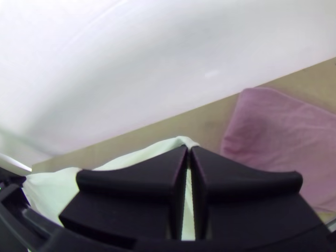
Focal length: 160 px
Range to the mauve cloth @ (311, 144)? 139 millimetres
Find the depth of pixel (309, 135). 143 millimetres
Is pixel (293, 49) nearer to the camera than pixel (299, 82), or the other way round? pixel (299, 82)
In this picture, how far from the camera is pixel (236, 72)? 278 millimetres
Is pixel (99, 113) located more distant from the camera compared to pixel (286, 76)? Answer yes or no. yes
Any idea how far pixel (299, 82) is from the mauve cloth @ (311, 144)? 121 millimetres
